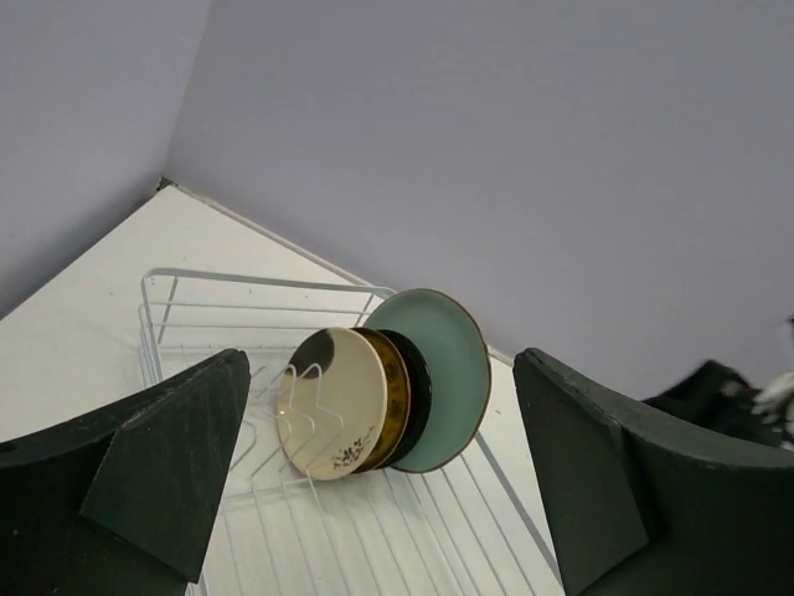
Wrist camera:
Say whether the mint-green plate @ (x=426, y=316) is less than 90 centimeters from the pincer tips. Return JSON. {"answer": true}
